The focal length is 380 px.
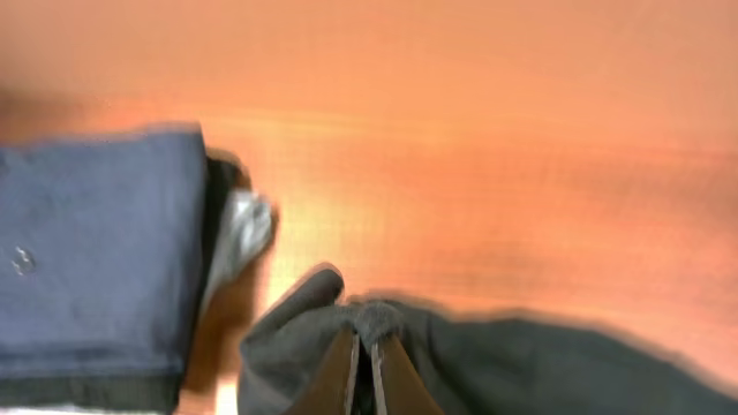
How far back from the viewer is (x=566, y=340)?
35.2 centimetres

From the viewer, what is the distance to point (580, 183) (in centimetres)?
44.7

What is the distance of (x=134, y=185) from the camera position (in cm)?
34.3

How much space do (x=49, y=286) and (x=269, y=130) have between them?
297mm

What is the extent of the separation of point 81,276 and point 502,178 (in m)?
0.431

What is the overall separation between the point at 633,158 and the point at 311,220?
405mm

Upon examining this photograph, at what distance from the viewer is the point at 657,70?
396 mm

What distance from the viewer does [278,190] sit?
0.455m

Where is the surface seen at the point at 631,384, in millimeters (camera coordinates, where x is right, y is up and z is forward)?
(235, -158, 331)

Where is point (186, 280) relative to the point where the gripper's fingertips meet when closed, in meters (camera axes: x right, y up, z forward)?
(-0.151, -0.027, 0.214)

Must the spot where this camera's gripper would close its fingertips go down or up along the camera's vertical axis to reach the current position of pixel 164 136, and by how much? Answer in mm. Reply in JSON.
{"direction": "up", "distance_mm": 107}

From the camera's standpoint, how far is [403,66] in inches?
16.98

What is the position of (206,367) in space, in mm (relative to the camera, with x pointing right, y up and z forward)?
(-154, -152, 354)

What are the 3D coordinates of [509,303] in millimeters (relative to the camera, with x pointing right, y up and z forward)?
(141, -97, 376)

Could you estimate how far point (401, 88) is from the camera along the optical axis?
463mm

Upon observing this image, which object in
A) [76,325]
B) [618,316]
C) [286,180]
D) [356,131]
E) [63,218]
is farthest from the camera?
[356,131]

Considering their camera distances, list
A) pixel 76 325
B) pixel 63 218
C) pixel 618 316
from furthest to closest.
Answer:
pixel 618 316
pixel 63 218
pixel 76 325

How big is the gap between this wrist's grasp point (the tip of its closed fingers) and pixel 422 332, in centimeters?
27.4

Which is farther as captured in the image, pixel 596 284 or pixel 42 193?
pixel 596 284

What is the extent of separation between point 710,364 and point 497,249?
211 millimetres

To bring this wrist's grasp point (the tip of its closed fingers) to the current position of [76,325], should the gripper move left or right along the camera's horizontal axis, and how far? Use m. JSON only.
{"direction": "left", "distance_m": 0.212}

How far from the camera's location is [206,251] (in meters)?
0.357

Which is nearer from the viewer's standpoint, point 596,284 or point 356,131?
point 596,284

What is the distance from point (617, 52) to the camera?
38.1cm

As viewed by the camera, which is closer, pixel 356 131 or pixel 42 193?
pixel 42 193

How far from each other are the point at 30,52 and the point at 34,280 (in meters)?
0.371

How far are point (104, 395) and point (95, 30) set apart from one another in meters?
0.405
